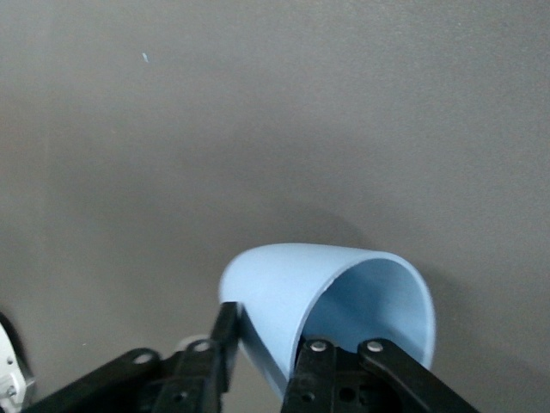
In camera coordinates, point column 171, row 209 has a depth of 11.1 inches.
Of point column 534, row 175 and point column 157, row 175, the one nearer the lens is point column 534, row 175.
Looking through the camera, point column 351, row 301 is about 7.0 inches away.
